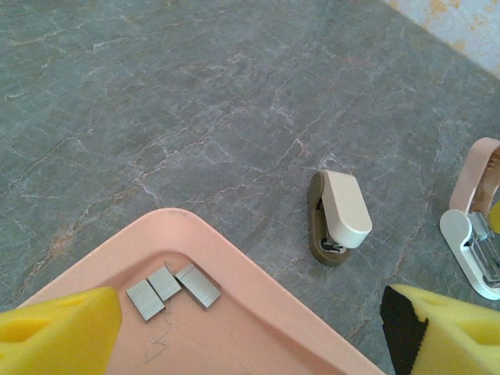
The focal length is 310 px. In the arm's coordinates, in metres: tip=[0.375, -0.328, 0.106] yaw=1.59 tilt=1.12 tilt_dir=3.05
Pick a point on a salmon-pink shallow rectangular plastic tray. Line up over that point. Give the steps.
Salmon-pink shallow rectangular plastic tray: pixel (258, 330)
Where the gripper would land: (213, 353)
Error right in the image: about 0.024 m
Error up in the image: about 0.013 m
Image right, in the arm's axes = (cos(yaw), sin(yaw)) = (cos(1.59), sin(1.59)) = (-0.019, 1.000)
Image up, in the arm's axes = (-sin(yaw), cos(yaw)) = (-1.000, -0.019)
Move = error right * image right + error up * image up = 0.024 * (-0.019, 1.000) + 0.013 * (-1.000, -0.019) = (-0.013, 0.024) m
Target = tip + move = (0.375, -0.328) + (-0.013, 0.024) = (0.362, -0.304) m
Distance to move = sqrt((-0.013)^2 + 0.024^2) = 0.027 m
Lined up to begin with (within 0.02 m)? 0.027 >= 0.02, so no
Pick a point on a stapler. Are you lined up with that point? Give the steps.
Stapler: pixel (339, 218)
Where the gripper would land: (213, 353)
Error right in the image: about 0.065 m
Error up in the image: about 0.068 m
Image right, in the arm's axes = (cos(yaw), sin(yaw)) = (cos(1.59), sin(1.59)) = (-0.019, 1.000)
Image up, in the arm's axes = (-sin(yaw), cos(yaw)) = (-1.000, -0.019)
Move = error right * image right + error up * image up = 0.065 * (-0.019, 1.000) + 0.068 * (-1.000, -0.019) = (-0.069, 0.064) m
Target = tip + move = (0.375, -0.328) + (-0.069, 0.064) = (0.306, -0.264) m
Distance to move = sqrt((-0.069)^2 + 0.064^2) = 0.094 m
Lined up (within 0.02 m)? 0.094 >= 0.02, so no
